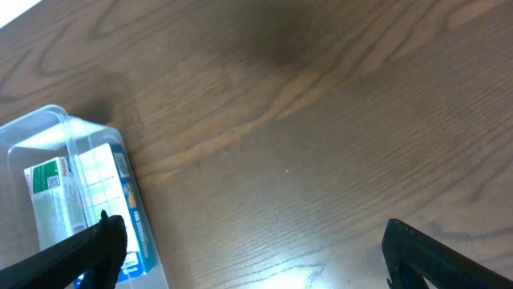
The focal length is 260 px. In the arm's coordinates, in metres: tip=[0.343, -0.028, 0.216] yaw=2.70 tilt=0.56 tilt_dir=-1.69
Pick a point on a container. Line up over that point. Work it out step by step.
Container: pixel (49, 135)
Spot straight below the gripper: (291, 190)
Error right in the picture: about -0.298 m
Error up in the picture: about 0.067 m
Picture right, in the arm's axes = (cos(yaw), sin(yaw)) = (cos(2.70), sin(2.70)) = (-0.904, 0.427)
Picture up, in the arm's axes = (-sin(yaw), cos(yaw)) = (-0.427, -0.904)
Move = error right * picture right + error up * picture up = -0.298 * (-0.904, 0.427) + 0.067 * (-0.427, -0.904) = (0.241, -0.188) m
New position = tip + move = (0.343, -0.028) + (0.241, -0.188) = (0.584, -0.216) m
Length of the move = sqrt(0.241^2 + (-0.188)^2) = 0.306 m
Lined up already (within 0.02 m)? 0.306 >= 0.02, so no
